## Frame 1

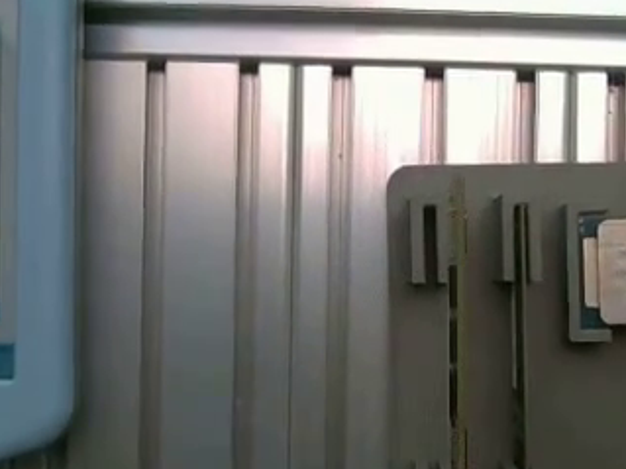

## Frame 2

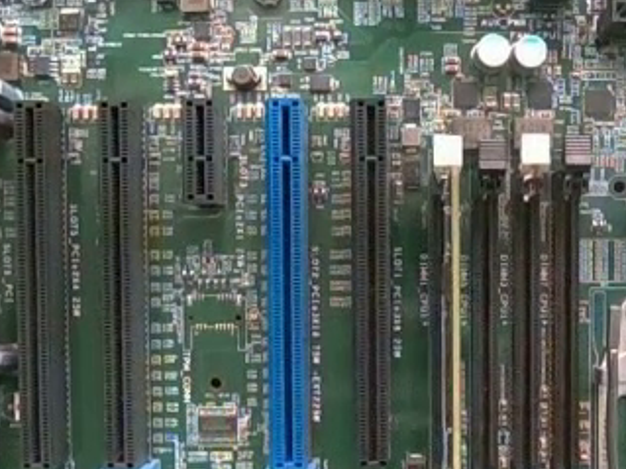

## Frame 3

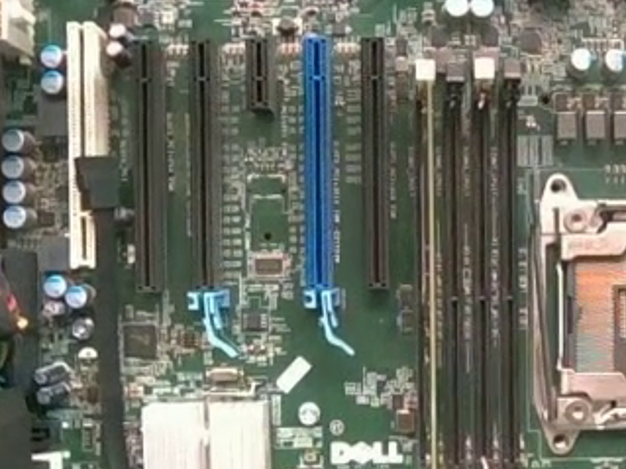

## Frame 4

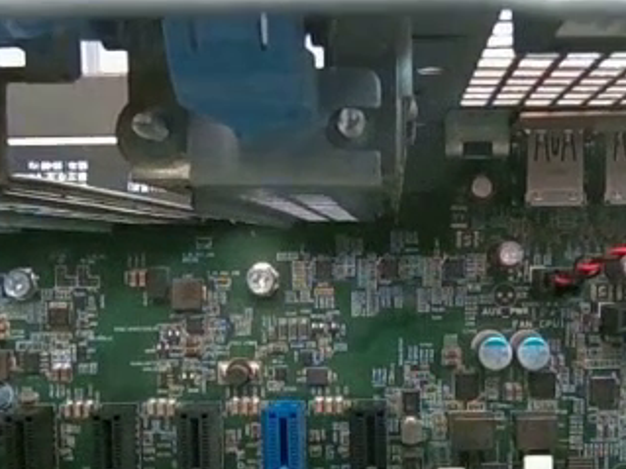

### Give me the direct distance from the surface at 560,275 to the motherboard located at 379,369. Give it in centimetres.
5.1

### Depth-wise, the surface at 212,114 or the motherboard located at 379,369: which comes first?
surface at 212,114

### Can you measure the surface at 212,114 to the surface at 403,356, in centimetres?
12.5

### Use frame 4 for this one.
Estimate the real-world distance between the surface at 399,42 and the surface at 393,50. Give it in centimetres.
0.1

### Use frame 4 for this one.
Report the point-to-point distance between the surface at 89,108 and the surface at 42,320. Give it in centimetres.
12.4

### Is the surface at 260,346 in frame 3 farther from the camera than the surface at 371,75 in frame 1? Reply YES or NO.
NO.

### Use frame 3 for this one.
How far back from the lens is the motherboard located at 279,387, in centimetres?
28.5

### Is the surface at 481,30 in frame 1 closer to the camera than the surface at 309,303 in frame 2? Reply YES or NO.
NO.

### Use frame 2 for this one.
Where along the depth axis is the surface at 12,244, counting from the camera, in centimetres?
20.5

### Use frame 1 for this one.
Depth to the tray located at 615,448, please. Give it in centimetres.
30.9

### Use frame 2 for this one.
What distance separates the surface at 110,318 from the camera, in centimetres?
19.6

